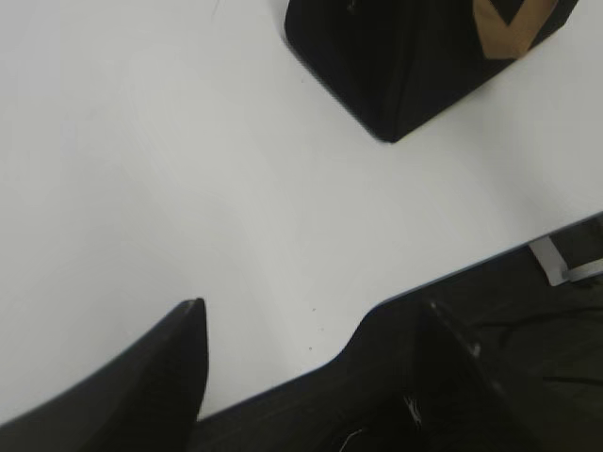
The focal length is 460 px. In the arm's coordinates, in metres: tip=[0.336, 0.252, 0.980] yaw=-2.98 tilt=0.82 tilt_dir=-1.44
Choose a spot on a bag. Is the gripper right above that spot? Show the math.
Bag: at (396, 65)
Where the gripper would land: (294, 395)
Gap right in the image ≈ 0.065 m
Gap up in the image ≈ 0.207 m
Image right, in the arm's axes = (cos(yaw), sin(yaw)) = (cos(-2.98), sin(-2.98)) = (-0.987, -0.161)
Image up, in the arm's axes = (-sin(yaw), cos(yaw)) = (0.161, -0.987)
Move = gap right * image right + gap up * image up = 0.065 * (-0.987, -0.161) + 0.207 * (0.161, -0.987) = (-0.031, -0.215) m
Goal = tip + move = (0.336, 0.252) + (-0.031, -0.215) = (0.305, 0.037) m
Length of the move = sqrt((-0.031)^2 + (-0.215)^2) = 0.217 m
Lined up (within 0.02 m)? 0.217 >= 0.02, so no
